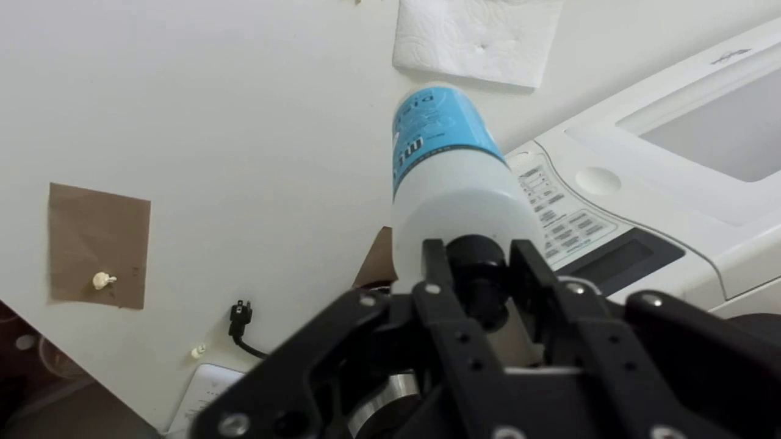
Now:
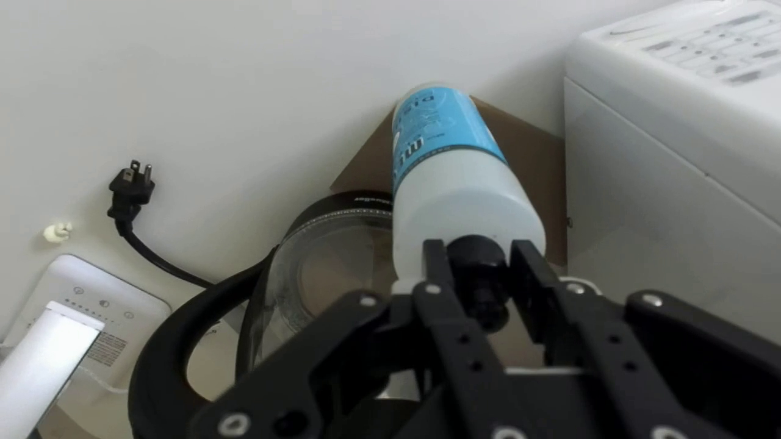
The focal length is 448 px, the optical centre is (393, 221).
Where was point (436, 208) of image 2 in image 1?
moved
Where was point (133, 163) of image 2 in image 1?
[239, 301]
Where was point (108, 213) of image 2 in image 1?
[229, 333]
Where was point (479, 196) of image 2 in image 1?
moved
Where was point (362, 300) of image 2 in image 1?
on the gripper
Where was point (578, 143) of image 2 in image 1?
hidden
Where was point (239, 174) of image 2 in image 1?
[300, 292]
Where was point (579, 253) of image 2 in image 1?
hidden
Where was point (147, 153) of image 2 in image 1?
[246, 294]
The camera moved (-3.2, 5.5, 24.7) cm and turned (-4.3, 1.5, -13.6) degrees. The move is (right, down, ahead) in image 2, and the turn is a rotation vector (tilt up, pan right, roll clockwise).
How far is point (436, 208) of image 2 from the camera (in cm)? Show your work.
Same point in image 1: it moved, so can't triangulate
Depth by eye ≈ 17.3 cm
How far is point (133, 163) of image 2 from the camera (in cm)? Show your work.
Same point in image 1: (239, 301)
Lens distortion: small
Without the rotation = (239, 301) rotated by (4.3, -1.5, 13.6) degrees = (216, 228)
Shift in x = 216 - 133 = 83 px
Pixels from centre = 216 - 393 = -177 px
Depth = (focal length * move right - pixels from centre * move ahead) / shift = (448 * (-3.2) - (-177) * 24.7) / 83 = (-1433.6 - (-4371.9)) / 83 = 2938.3 / 83 = 35.4 cm
